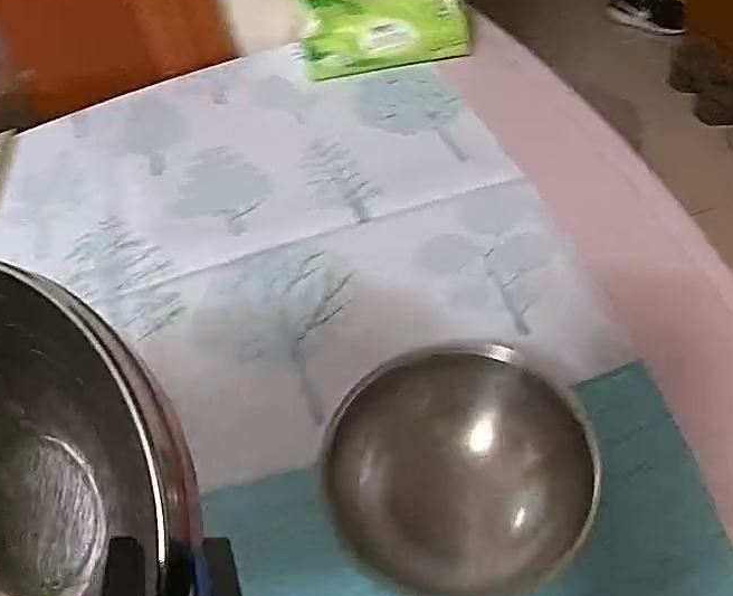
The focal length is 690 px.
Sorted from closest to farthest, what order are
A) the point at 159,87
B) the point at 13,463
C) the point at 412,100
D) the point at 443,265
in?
the point at 13,463 < the point at 443,265 < the point at 412,100 < the point at 159,87

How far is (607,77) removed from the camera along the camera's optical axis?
178.5 centimetres

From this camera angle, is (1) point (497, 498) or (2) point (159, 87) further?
(2) point (159, 87)

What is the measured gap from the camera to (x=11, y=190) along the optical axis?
0.484m

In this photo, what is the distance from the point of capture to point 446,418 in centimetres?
27.9

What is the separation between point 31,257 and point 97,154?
0.112 m

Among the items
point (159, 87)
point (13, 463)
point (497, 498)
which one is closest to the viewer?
point (13, 463)

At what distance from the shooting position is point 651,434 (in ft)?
1.034

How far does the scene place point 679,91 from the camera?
1.736 meters

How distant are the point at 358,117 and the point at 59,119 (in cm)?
26.5

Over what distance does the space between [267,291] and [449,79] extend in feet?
0.794

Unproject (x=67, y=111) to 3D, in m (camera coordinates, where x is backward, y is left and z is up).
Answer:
(-0.574, 0.266, 0.180)

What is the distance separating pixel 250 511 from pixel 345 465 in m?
0.069

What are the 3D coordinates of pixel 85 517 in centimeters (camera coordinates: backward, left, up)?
(-15.0, 6.7, -5.4)

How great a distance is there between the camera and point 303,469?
0.316 m

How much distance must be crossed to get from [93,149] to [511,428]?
398 mm

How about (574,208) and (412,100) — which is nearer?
(574,208)

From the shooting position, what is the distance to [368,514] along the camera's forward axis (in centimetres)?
25.5

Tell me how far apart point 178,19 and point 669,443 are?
0.483 meters

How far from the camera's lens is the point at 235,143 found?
0.485 m

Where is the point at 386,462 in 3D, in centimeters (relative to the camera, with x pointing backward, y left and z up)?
(-27.3, -0.9, -6.6)

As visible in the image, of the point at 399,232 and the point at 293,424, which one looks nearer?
the point at 293,424

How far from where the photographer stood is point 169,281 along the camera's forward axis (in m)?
0.401
